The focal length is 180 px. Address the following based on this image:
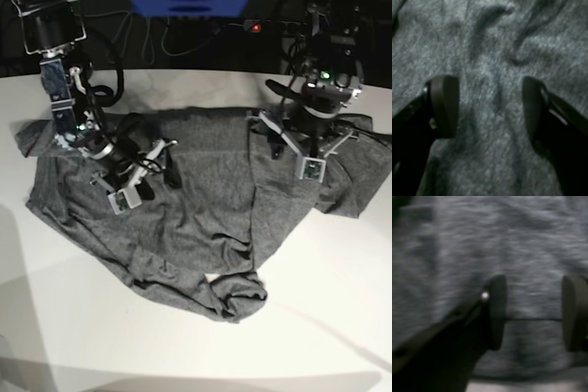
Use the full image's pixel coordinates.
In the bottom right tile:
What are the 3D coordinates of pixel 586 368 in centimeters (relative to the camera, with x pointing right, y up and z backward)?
(7.6, -6.0, -12.7)

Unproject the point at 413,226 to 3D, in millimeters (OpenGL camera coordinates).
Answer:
(-67, 62, -188)

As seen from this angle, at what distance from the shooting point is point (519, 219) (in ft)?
0.531

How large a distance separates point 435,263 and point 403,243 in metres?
0.037

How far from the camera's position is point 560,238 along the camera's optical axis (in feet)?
0.482

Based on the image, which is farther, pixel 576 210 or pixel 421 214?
pixel 421 214

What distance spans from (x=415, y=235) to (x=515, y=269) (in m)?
0.098

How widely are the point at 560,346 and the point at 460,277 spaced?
101 mm

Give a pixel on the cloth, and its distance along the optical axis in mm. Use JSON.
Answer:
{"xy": [533, 236], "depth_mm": 155}

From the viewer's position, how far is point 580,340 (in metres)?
0.082

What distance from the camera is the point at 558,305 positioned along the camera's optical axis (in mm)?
143

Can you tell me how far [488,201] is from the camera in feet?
0.563

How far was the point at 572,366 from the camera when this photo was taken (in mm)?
131

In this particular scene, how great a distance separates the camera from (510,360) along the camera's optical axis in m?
0.144

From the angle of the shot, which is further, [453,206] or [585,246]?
[453,206]

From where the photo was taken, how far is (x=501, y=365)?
146 millimetres

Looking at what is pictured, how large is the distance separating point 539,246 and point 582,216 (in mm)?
47
